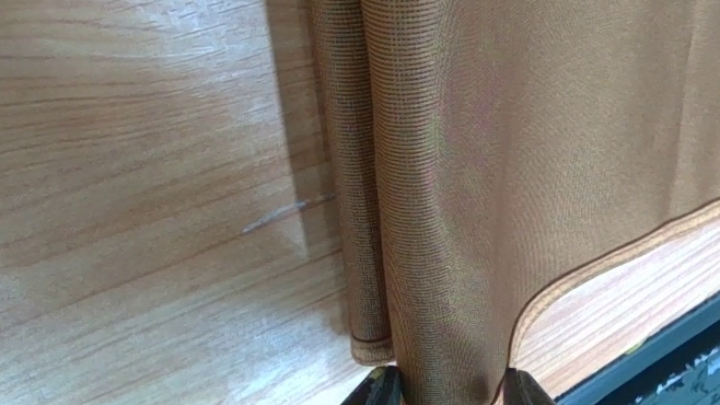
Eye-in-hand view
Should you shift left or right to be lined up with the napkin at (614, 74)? Right, judging by the image.
